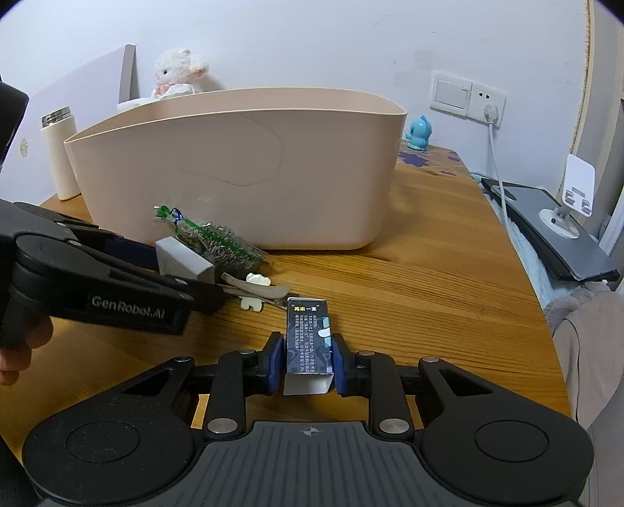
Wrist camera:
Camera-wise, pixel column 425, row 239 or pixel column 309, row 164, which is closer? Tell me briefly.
Pixel column 309, row 164 is nearer the lens.
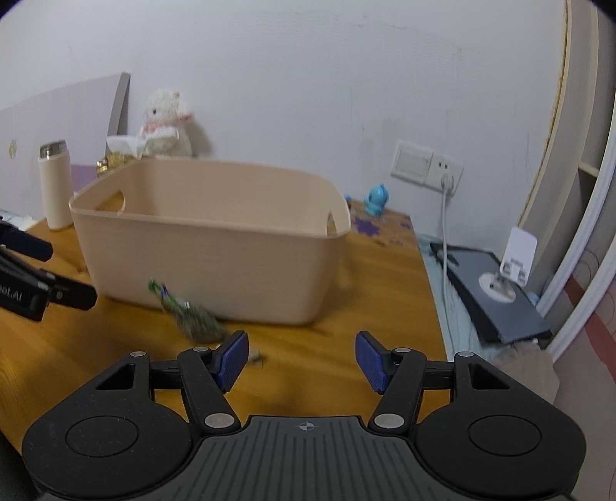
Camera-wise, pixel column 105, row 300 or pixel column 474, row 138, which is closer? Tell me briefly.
Pixel column 105, row 300 is nearer the lens.
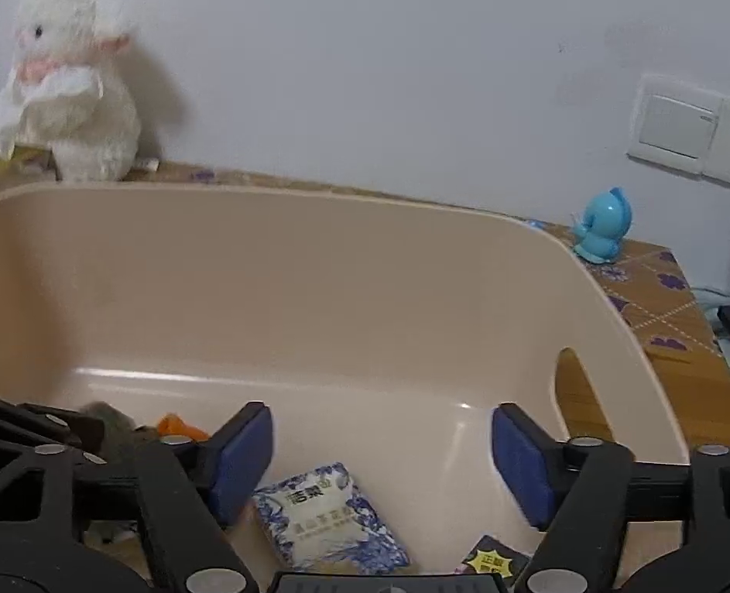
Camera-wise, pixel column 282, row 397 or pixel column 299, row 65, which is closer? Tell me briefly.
Pixel column 282, row 397 is nearer the lens.
